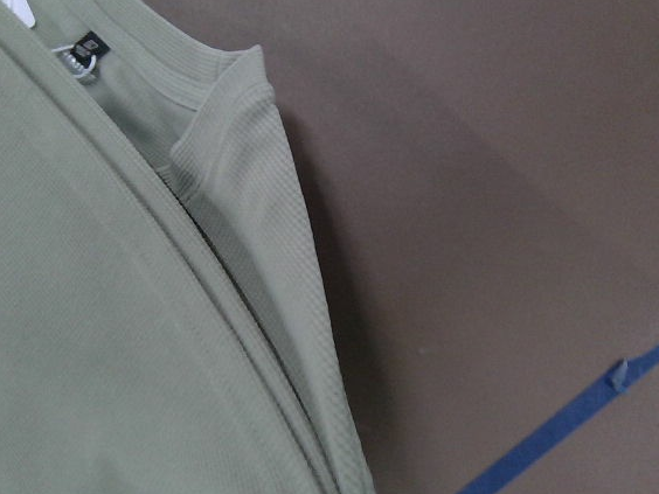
Report the point-to-point distance between the spot at (x=385, y=329) and the spot at (x=328, y=182).
[A] 7 cm
[B] 3 cm
[C] 5 cm
[A] 7 cm

What is the depth value of the spot at (x=328, y=182)?
[A] 52 cm
[B] 23 cm
[C] 35 cm
[B] 23 cm

Estimate how far from the lens the spot at (x=396, y=371) is.
[A] 23 cm
[B] 11 cm
[C] 5 cm
[A] 23 cm

Quick one: depth of the spot at (x=295, y=58)?
[A] 23 cm
[B] 16 cm
[A] 23 cm

